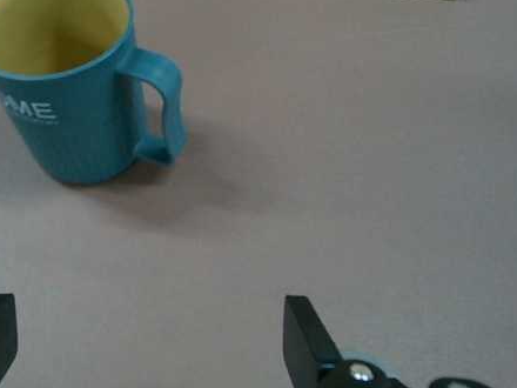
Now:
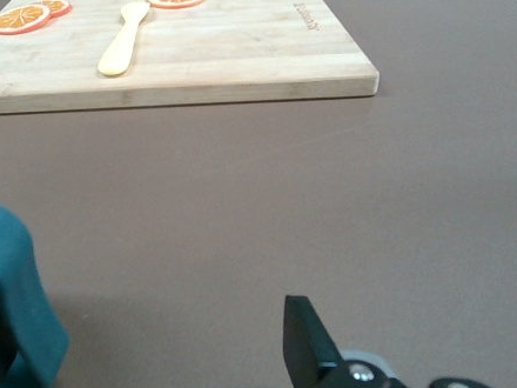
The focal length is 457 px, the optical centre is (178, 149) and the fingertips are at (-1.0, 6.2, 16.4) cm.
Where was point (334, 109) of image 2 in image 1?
[413, 7]
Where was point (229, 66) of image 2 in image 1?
out of view
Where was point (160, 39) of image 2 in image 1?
out of view
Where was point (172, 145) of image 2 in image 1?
[269, 16]
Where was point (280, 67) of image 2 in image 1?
out of view
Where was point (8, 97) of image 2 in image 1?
out of view
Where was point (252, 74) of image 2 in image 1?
out of view
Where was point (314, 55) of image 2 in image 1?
out of view
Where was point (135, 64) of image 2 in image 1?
out of view
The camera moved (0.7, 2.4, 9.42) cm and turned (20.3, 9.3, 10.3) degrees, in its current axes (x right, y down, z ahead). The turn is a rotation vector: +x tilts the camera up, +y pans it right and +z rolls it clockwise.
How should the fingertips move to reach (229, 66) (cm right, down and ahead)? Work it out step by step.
Match in image 1: out of view, so can't triangulate
Depth: about 33.2 cm
Right of the camera = (x - centre x) * depth / focal length = (229 - 178) * 33.2 / 457 = 3.7 cm
Down from the camera = (y - centre y) * depth / focal length = (66 - 149) * 33.2 / 457 = -6.0 cm
From the fingertips = (right, down, depth) - fingertips = (3.7, -6.0, 33.2) - (-1.0, 6.2, 16.4) = (4.7, -12.2, 16.8) cm
Between the fingers? no
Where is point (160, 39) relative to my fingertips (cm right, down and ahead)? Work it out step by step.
Match in image 1: out of view, so can't triangulate
Depth: about 38.2 cm
Right of the camera = (x - centre x) * depth / focal length = (160 - 178) * 38.2 / 457 = -1.5 cm
Down from the camera = (y - centre y) * depth / focal length = (39 - 149) * 38.2 / 457 = -9.2 cm
From the fingertips = (right, down, depth) - fingertips = (-1.5, -9.2, 38.2) - (-1.0, 6.2, 16.4) = (-0.5, -15.4, 21.8) cm
Between the fingers? no
